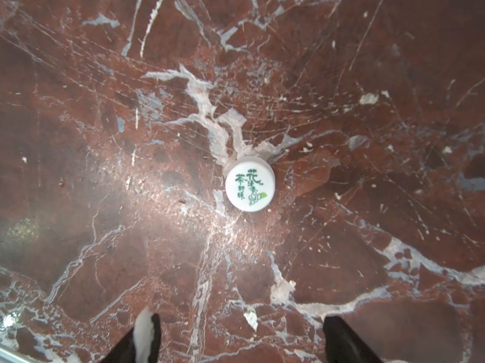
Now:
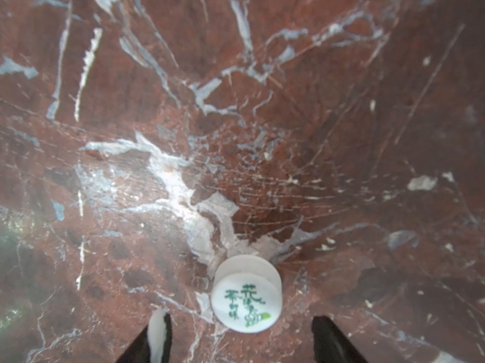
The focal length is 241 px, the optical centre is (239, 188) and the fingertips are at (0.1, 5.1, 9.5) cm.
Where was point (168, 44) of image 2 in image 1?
[205, 4]
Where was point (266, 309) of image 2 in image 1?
[264, 189]
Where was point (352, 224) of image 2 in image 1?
[323, 130]
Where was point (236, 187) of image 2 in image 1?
[245, 104]
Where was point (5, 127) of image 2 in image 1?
[92, 61]
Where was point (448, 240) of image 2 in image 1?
[389, 142]
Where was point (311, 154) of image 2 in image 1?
[295, 78]
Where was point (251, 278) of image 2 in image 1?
[254, 165]
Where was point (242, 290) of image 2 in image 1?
[247, 173]
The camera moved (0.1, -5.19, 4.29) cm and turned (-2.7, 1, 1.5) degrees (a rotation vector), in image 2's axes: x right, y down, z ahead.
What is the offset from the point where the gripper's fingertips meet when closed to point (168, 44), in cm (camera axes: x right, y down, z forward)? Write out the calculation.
Same point in image 1: (205, 4)
Lens distortion: small, but non-square pixels can throw off triangulation
Depth ≈ 8.0 cm
Right of the camera ≈ -2.4 cm
Down from the camera ≈ -4.5 cm
Offset = (right, down, depth) − fingertips = (-2.4, -4.5, 8.0) − (0.1, 5.1, 9.5) = (-2.5, -9.6, -1.5) cm
Would the fingertips close on that exact spot? no
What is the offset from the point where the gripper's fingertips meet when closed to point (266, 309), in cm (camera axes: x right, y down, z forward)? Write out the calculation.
Same point in image 1: (264, 189)
Lens distortion: small
Corrected for the turn = (264, 189) rotated by (2.7, -1, -1.5) degrees = (260, 177)
Shift in y = 177 − 309 = -132 px
Pixels from centre = 177 − 188 = -11 px
Depth = (focal length × move down − pixels from centre × move ahead) / shift = (241 × (-5.19) − (-11) × 4.29) / (-132) = (-1250.79 − (-47.19)) / (-132) = -1203.6 / (-132) = 9.1 cm
Right of the camera ≈ 1.0 cm
Down from the camera ≈ 4.3 cm
Offset = (right, down, depth) − fingertips = (1.0, 4.3, 9.1) − (0.1, 5.1, 9.5) = (0.9, -0.8, -0.4) cm
Would the fingertips close on that exact spot? yes
